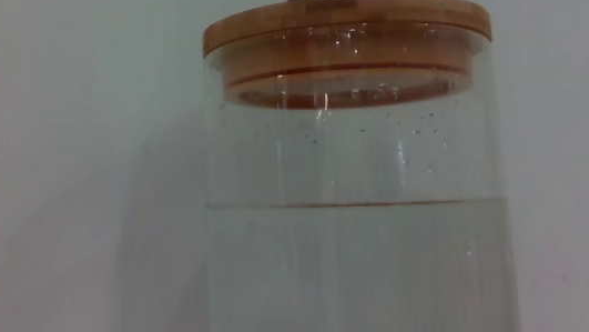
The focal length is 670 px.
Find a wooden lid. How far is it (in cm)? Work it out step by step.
Pixel: (381, 7)
Edges: (206, 29), (487, 13)
Span in the image = √((487 - 206)² + (29 - 13)²) = 281 px
True span ≈ 13.5 cm
Distance = focal length × true span / span in the image = 670 × 13.5 / 281 = 32.2 cm
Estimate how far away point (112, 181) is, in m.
0.441
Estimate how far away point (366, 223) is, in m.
0.311
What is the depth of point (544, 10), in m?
0.548
